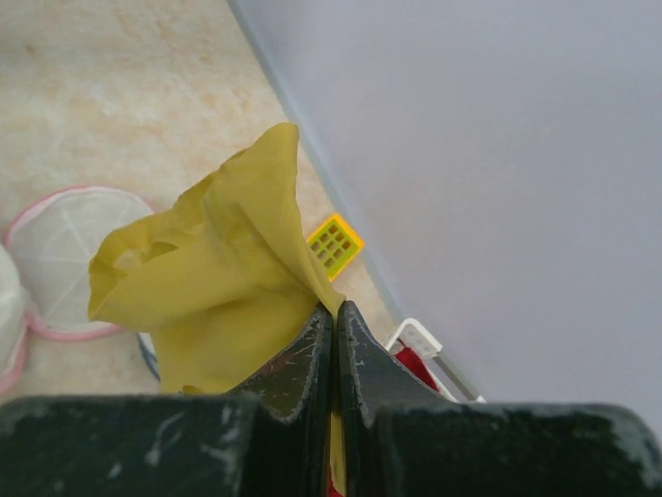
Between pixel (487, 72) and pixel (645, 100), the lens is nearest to pixel (645, 100).
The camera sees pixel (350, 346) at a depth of 10.3 centimeters.
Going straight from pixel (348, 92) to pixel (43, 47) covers 38.3 centimeters.
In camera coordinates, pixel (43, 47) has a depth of 55.0 centimeters.
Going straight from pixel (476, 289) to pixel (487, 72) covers 26.6 centimeters.
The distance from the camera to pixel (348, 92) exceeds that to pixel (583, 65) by 22.1 centimeters.
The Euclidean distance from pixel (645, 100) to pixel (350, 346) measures 43.9 centimeters.
